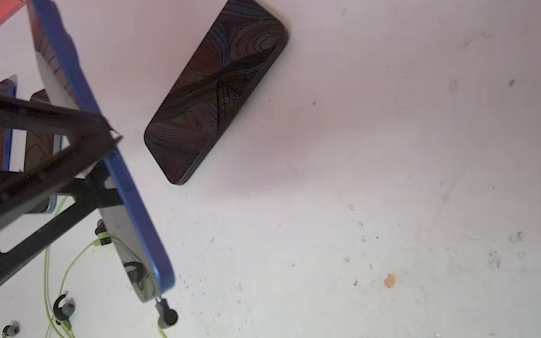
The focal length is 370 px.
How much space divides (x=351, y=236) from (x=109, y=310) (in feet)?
0.79

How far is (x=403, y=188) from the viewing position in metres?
0.23

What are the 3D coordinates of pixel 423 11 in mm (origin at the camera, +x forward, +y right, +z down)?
(252, 91, -89)

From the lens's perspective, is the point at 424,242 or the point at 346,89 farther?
the point at 346,89

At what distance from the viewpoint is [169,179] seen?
0.32 metres

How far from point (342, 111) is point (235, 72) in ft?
0.32

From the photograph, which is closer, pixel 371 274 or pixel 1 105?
pixel 1 105

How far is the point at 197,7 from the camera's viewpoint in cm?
35.4

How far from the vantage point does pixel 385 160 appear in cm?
24.2

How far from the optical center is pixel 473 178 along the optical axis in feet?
0.72

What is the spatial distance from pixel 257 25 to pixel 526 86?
0.18 meters

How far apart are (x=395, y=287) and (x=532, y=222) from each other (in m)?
0.07

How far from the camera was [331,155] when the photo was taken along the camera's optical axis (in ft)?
0.85

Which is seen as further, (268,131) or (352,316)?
(268,131)

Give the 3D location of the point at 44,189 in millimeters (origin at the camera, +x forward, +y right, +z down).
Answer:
(139, -92, 8)

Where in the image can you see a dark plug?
(166, 314)

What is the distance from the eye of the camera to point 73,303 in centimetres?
35.8

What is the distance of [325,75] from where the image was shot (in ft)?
0.90
